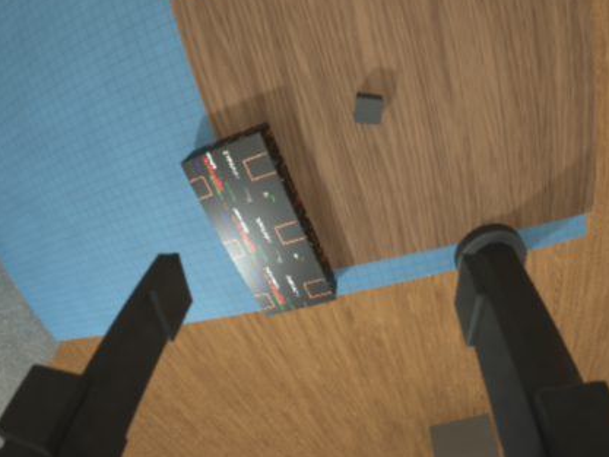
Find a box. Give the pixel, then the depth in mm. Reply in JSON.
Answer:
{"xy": [262, 219], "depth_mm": 413}

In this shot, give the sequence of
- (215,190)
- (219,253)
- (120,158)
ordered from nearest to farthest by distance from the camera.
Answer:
(215,190) < (120,158) < (219,253)

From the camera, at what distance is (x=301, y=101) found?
0.381 meters

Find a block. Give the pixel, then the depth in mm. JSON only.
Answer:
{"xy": [368, 108], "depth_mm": 353}

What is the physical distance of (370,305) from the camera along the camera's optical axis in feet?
5.446

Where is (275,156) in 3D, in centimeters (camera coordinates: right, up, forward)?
(-3.0, 7.1, 39.0)

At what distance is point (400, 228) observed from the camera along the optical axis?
44.3 centimetres

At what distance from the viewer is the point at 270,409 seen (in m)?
2.159

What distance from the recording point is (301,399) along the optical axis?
2.072m

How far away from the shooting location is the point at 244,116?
39.5 centimetres

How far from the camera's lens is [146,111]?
40.5 centimetres

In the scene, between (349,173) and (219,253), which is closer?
(349,173)

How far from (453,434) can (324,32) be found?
7.772 feet

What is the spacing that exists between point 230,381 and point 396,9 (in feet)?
6.827

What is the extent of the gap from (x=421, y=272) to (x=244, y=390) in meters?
1.883

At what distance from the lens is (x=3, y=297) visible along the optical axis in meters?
0.555

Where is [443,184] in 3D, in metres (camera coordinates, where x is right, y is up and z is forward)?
(0.150, 0.048, 0.409)

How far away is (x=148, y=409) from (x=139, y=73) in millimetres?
2563

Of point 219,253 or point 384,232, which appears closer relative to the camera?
point 384,232
